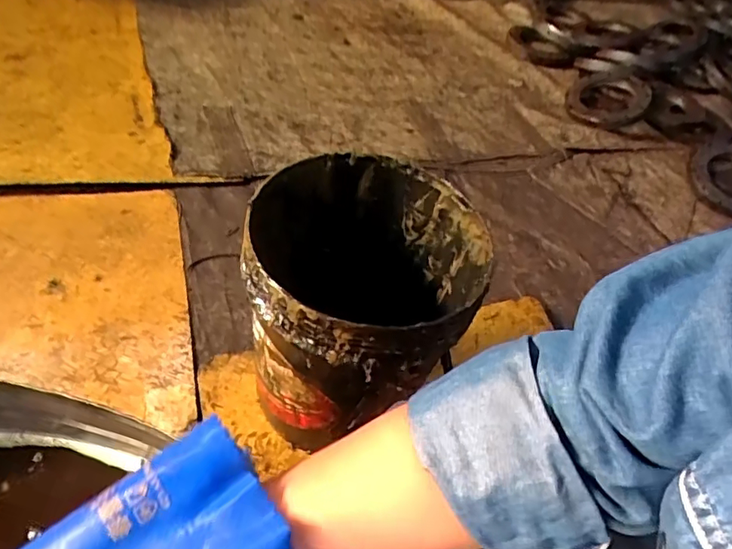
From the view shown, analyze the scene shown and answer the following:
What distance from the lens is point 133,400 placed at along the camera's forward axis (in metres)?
0.798

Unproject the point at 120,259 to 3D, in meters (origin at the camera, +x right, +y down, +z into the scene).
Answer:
(-0.439, -0.026, 0.961)

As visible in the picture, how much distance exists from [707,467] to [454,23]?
123.5cm

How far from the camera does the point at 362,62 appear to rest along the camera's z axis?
1233 mm

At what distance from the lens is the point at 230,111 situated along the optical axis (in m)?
1.247

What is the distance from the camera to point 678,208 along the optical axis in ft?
4.388

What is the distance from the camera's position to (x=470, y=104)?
1.285m

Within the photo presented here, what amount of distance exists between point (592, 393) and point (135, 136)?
3.854ft

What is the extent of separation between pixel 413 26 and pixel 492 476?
1.189 meters

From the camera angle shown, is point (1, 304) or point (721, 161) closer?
point (1, 304)

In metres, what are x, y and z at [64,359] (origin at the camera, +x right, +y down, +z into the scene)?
(-0.464, 0.131, 0.826)

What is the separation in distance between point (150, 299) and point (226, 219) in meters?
0.212

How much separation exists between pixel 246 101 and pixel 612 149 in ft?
2.964

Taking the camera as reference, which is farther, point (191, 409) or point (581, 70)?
point (581, 70)

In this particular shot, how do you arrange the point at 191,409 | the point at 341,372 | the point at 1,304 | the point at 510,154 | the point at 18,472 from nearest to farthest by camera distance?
the point at 18,472 → the point at 341,372 → the point at 191,409 → the point at 1,304 → the point at 510,154

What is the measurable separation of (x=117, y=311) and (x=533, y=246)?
789 mm

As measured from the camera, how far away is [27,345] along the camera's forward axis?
83.8cm

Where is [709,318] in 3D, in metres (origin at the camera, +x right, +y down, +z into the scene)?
(0.137, 0.018, 0.213)

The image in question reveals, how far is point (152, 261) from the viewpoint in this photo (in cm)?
95.4

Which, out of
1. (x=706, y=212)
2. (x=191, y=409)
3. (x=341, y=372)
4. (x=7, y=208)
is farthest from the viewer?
(x=706, y=212)

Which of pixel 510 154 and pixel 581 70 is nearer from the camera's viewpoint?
pixel 510 154

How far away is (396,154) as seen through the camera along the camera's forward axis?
44.89 inches

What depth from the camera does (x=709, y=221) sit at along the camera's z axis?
54.35 inches
